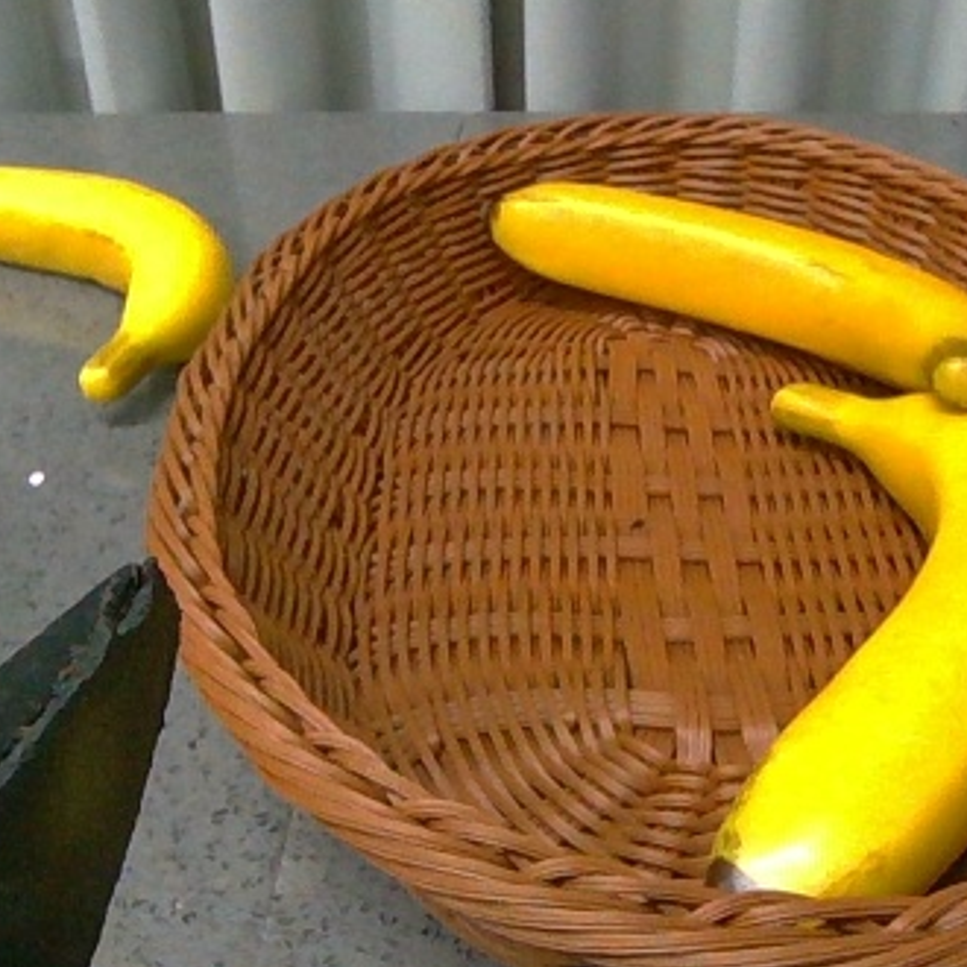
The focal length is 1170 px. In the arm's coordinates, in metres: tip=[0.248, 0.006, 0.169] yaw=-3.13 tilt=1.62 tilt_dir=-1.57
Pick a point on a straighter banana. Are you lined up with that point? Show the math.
Straighter banana: pixel (751, 273)
Where the gripper would land if lowered straight down: below the image
Error right in the image ≈ 0.067 m
Error up in the image ≈ 0.269 m
Image right, in the arm's axes = (cos(yaw), sin(yaw)) = (cos(-3.13), sin(-3.13)) = (-1.000, -0.012)
Image up, in the arm's axes = (-sin(yaw), cos(yaw)) = (0.012, -1.000)
Move = error right · image right + error up · image up = 0.067 · (-1.000, -0.012) + 0.269 · (0.012, -1.000) = (-0.064, -0.270) m
New position = tip + move = (0.248, 0.006) + (-0.064, -0.270) = (0.184, -0.264) m
Length of the move = √((-0.064)² + (-0.270)²) = 0.277 m
Lined up (within 0.02 m)? 0.277 ≥ 0.02, so no
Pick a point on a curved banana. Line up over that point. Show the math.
Curved banana: pixel (942, 646)
Where the gripper would land if lowered straight down: below the image
Error right in the image ≈ 0.077 m
Error up in the image ≈ 0.104 m
Image right, in the arm's axes = (cos(yaw), sin(yaw)) = (cos(-3.13), sin(-3.13)) = (-1.000, -0.012)
Image up, in the arm's axes = (-sin(yaw), cos(yaw)) = (0.012, -1.000)
Move = error right · image right + error up · image up = 0.077 · (-1.000, -0.012) + 0.104 · (0.012, -1.000) = (-0.076, -0.105) m
New position = tip + move = (0.248, 0.006) + (-0.076, -0.105) = (0.172, -0.099) m
Length of the move = √((-0.076)² + (-0.105)²) = 0.130 m
Lined up before moving (within 0.02 m)? 0.130 ≥ 0.02, so no
